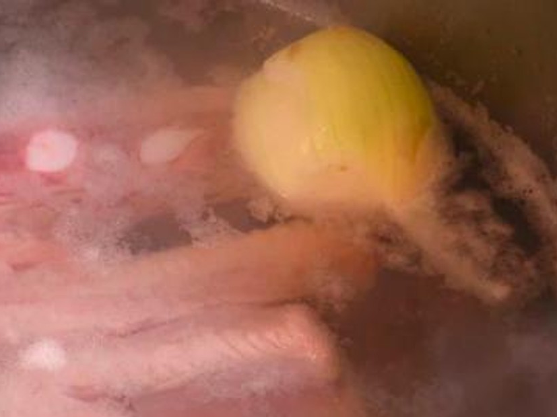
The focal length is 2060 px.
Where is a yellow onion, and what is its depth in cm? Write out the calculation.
Position in the image: (340, 123)
Edges: (238, 99), (444, 150)
Apparent size = sqrt((444 - 238)^2 + (150 - 99)^2) = 212 px
Real size ≈ 7.0 cm
Distance = focal length * real size / apparent size = 2060 * 7.0 / 212 = 68.0 cm
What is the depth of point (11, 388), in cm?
61.5
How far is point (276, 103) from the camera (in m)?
0.681
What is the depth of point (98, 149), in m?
0.692
